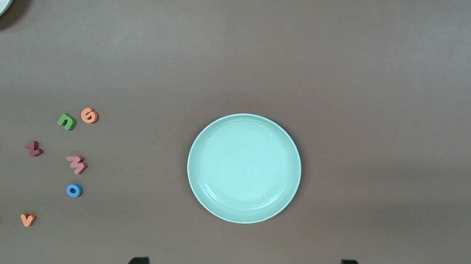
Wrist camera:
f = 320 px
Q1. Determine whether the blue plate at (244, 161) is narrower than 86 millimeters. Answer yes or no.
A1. No.

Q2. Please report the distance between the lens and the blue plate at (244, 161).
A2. Around 580 millimeters.

